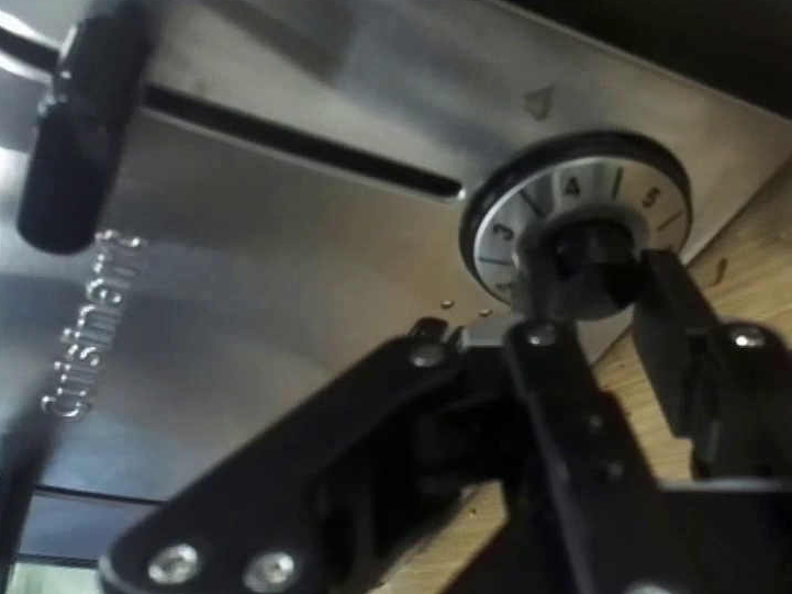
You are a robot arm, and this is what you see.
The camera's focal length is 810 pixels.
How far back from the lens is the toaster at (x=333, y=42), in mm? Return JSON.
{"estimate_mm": 134}

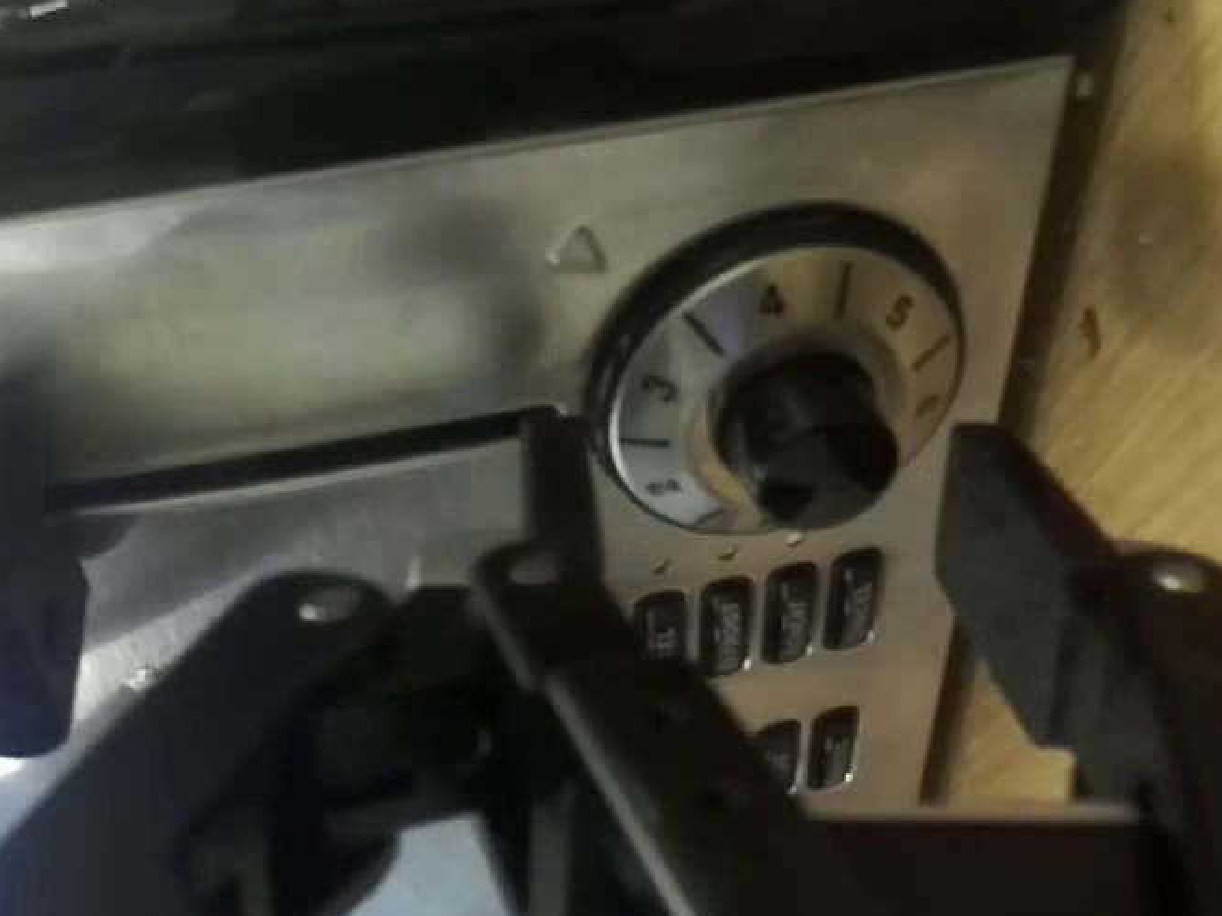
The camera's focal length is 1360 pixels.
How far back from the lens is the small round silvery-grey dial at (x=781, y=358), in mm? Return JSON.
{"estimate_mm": 163}

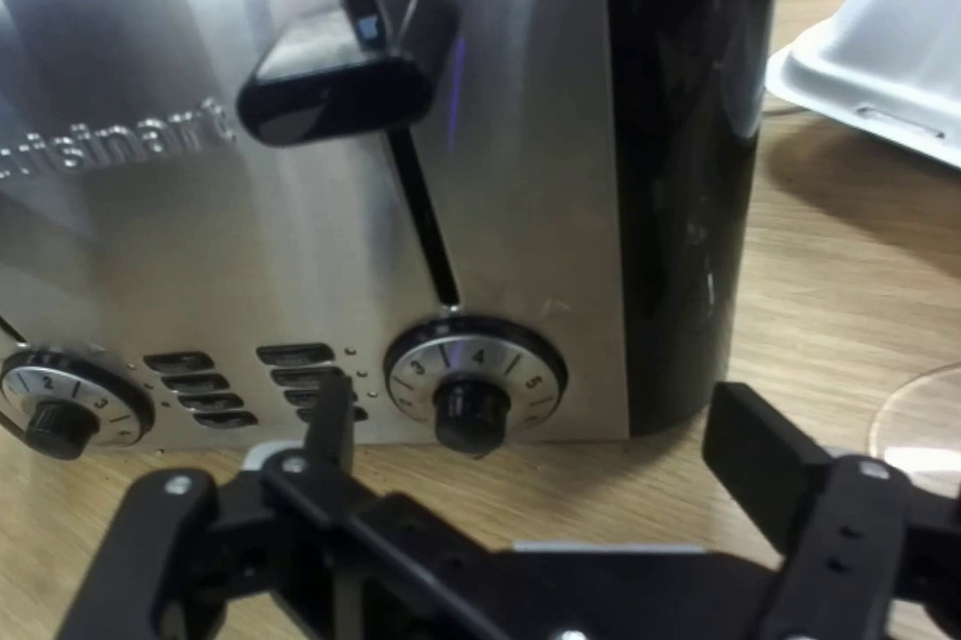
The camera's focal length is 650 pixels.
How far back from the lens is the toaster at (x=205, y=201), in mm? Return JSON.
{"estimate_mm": 148}

